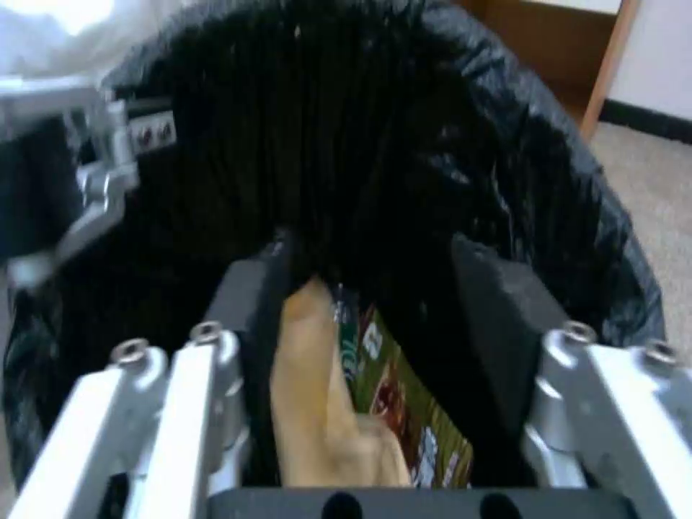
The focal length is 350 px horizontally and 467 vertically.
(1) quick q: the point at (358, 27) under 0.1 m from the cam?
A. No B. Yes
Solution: A. No
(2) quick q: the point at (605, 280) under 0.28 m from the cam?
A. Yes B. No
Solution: A. Yes
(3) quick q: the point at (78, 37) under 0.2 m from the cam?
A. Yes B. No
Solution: B. No
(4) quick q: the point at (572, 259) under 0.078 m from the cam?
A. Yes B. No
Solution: B. No
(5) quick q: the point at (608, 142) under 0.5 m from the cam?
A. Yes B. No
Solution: B. No
